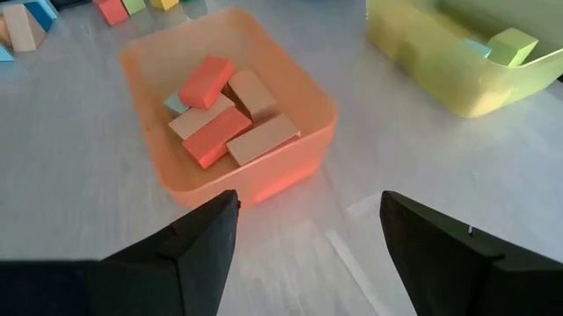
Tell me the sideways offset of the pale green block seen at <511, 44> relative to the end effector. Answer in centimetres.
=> Right: 21.5cm
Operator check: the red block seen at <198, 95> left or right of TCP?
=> Left
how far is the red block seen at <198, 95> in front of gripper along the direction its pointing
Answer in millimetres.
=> 174mm
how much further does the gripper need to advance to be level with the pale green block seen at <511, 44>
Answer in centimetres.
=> 20.6cm
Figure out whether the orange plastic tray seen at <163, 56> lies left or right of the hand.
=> Left
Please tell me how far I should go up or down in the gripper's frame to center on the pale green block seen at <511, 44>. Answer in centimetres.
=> Up: 6.2cm
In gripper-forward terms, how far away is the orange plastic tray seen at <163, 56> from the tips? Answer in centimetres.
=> 20.0cm
